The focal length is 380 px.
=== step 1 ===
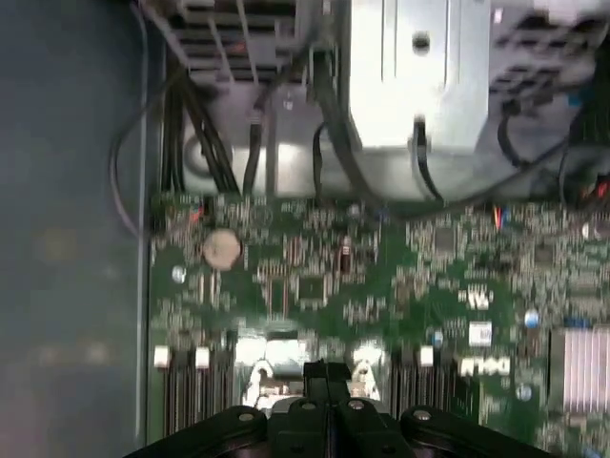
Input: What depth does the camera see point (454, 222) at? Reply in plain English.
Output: 213 millimeters from the camera.
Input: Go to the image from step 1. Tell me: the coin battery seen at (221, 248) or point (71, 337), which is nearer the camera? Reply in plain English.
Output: Point (71, 337) sits closer.
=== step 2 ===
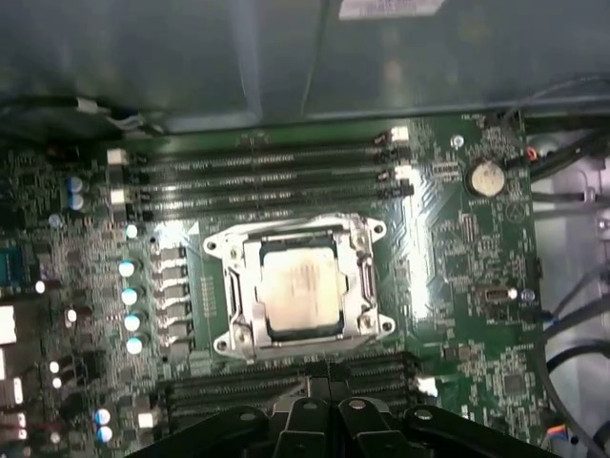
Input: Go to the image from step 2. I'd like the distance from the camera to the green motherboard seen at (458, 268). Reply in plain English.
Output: It's roughly 223 millimeters from the lens.
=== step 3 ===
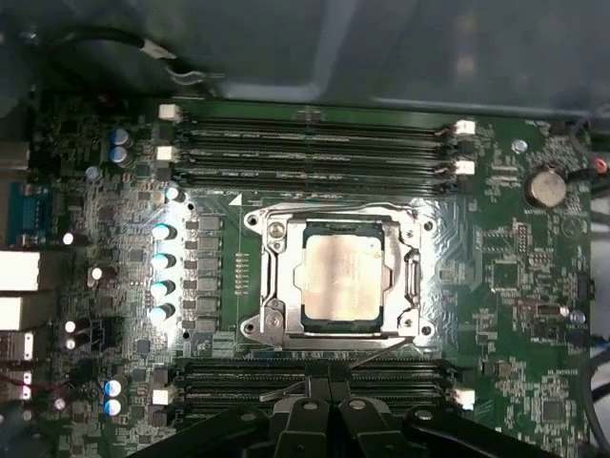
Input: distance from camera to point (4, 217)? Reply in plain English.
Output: That's 175 millimeters.
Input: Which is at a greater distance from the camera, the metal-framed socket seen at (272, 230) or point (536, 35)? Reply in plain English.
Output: It's the metal-framed socket seen at (272, 230).
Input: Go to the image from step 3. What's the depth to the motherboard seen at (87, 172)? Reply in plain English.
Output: Around 192 millimeters.
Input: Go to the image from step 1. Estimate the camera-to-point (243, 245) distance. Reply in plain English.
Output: Around 208 millimeters.
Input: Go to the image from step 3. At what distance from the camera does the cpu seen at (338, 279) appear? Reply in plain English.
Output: It's 194 millimeters away.
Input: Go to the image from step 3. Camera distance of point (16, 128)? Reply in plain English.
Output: Point (16, 128) sits about 181 millimeters away.
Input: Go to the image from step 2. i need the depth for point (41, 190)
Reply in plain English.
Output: The depth is 205 millimeters.
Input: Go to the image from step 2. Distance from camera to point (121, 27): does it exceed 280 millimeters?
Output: Nope
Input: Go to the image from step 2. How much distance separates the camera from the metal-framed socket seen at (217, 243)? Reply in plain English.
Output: Roughly 211 millimeters from the viewpoint.
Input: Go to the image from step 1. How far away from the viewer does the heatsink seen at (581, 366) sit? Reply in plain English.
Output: About 206 millimeters.
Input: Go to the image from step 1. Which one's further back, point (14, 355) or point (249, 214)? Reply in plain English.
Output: Probably point (249, 214).
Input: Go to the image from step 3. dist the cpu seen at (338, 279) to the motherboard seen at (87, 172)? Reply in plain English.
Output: Estimated: 140 millimeters.
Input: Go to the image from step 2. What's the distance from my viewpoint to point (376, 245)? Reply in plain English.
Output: 219 millimeters from the camera.
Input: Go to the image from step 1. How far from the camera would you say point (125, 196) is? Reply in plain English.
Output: Point (125, 196) sits about 180 millimeters away.
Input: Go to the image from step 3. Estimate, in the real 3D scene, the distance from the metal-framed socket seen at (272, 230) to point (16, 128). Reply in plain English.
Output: Looks like 134 millimeters.
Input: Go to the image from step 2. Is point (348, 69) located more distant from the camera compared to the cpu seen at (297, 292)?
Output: Nope
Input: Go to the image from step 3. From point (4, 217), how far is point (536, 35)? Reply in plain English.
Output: Estimated: 239 millimeters.
